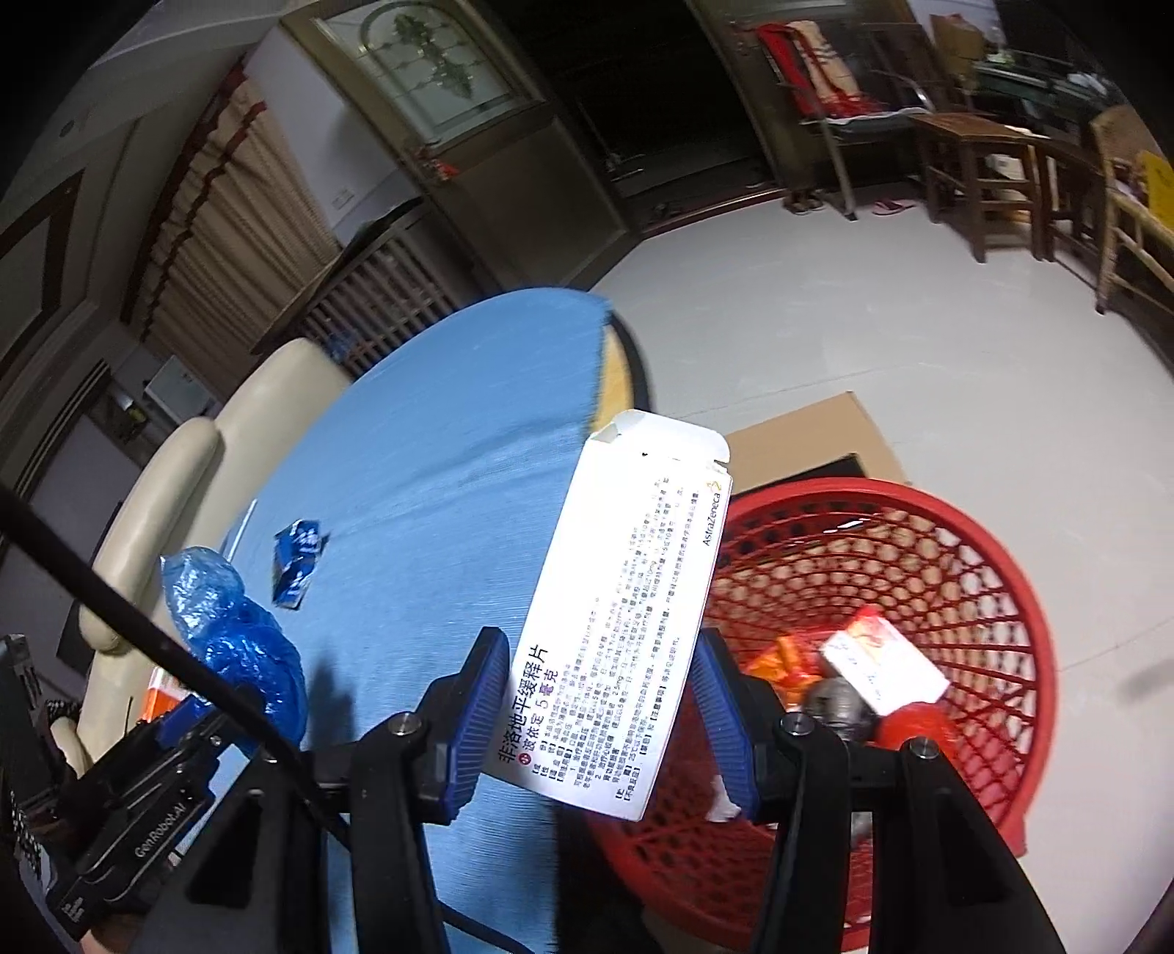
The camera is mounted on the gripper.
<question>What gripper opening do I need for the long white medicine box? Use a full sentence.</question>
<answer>To grasp the long white medicine box, the gripper must open about 43 mm.</answer>
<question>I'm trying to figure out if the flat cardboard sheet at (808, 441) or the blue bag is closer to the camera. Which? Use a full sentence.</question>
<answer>From the camera's viewpoint, the closer of the flat cardboard sheet and the blue bag is the blue bag.</answer>
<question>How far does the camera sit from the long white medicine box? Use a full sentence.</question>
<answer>The camera sees the long white medicine box at a depth of 113 mm.</answer>
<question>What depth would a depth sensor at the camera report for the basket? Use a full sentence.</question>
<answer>The basket is at a depth of 170 mm.</answer>
